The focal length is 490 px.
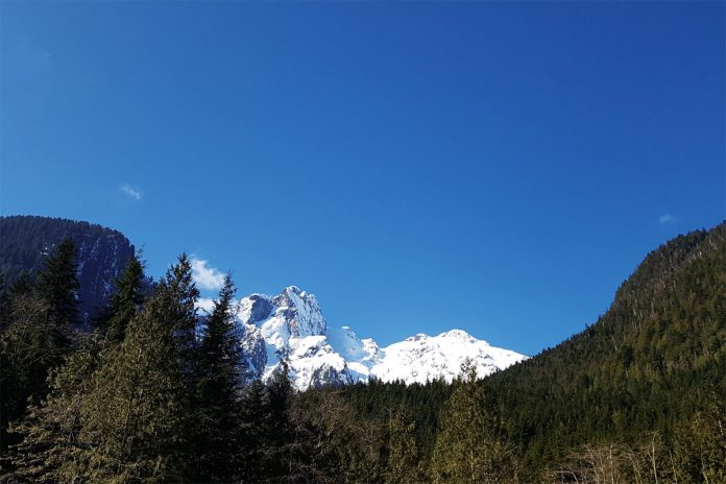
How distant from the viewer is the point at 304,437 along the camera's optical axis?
38.1 m

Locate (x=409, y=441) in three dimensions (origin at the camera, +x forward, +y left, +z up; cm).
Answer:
(3969, -376, -1620)

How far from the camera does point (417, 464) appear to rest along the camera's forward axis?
39125 millimetres

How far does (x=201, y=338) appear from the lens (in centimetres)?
3303

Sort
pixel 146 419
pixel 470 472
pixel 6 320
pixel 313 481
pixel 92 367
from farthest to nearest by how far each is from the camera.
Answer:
pixel 6 320 > pixel 313 481 > pixel 470 472 > pixel 92 367 > pixel 146 419

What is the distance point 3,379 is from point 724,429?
6347 centimetres

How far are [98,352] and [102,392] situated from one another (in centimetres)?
425

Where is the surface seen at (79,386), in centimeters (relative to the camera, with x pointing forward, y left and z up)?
(1934, 1119, -571)

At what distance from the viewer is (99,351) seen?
876 inches

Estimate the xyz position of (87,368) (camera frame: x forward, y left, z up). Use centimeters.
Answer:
(2045, 1153, -530)

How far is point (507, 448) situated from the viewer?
92.3 ft

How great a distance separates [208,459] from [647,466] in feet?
185

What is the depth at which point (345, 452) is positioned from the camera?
5144cm

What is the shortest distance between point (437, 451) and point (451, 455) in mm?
4533

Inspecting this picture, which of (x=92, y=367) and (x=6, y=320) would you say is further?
(x=6, y=320)

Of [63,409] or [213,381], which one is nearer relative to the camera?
[63,409]

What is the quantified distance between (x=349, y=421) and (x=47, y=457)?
41684 millimetres

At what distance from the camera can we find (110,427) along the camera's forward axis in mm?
18000

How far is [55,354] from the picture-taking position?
37031 mm

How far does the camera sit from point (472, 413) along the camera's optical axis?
1137 inches

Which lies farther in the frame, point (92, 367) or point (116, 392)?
point (92, 367)

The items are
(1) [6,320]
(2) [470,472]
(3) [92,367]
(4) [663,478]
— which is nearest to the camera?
(3) [92,367]

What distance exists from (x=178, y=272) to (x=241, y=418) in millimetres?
13139
